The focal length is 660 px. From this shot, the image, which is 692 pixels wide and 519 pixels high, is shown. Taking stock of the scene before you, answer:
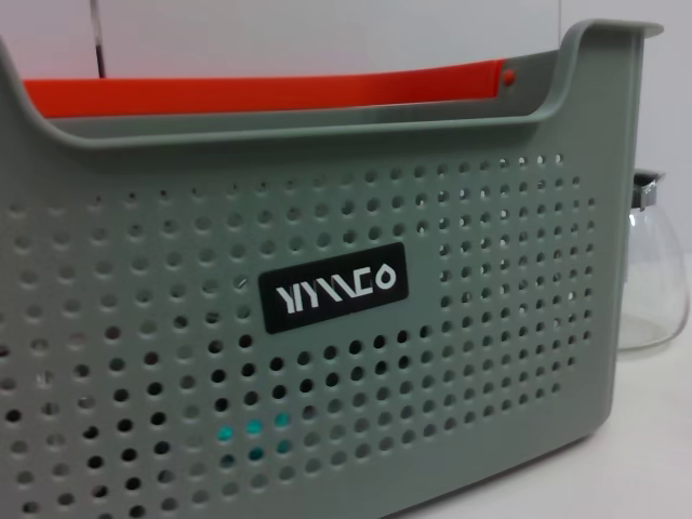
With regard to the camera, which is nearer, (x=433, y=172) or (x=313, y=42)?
(x=433, y=172)

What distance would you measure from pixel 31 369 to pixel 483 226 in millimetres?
169

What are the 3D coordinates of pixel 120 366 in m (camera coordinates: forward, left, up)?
(0.207, 0.068, -0.032)

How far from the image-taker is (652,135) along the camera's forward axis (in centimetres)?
67.9

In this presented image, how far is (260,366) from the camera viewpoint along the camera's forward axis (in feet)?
0.743

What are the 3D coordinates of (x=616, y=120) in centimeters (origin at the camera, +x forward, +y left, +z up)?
(29.0, -12.1, 6.3)

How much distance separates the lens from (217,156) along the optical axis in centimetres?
20.5

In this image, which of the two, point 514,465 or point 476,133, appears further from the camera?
point 514,465

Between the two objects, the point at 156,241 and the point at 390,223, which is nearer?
the point at 156,241

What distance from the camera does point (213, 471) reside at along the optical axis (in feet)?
0.742

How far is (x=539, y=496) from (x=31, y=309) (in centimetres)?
21.8

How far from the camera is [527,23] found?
58.3cm

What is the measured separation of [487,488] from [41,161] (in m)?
0.225

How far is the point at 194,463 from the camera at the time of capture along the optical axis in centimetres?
22.3

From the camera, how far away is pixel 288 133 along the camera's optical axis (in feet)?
0.689

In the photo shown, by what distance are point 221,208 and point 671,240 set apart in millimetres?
355

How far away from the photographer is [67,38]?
422 mm

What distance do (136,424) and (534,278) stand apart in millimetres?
170

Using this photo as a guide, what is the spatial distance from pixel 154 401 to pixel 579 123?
20.1cm

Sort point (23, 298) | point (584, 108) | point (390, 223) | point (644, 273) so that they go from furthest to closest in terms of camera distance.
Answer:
1. point (644, 273)
2. point (584, 108)
3. point (390, 223)
4. point (23, 298)

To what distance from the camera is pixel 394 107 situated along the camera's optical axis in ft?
1.621

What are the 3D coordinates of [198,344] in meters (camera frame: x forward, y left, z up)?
(0.216, 0.046, -0.026)

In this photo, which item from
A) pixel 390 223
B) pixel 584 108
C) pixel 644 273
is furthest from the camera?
pixel 644 273
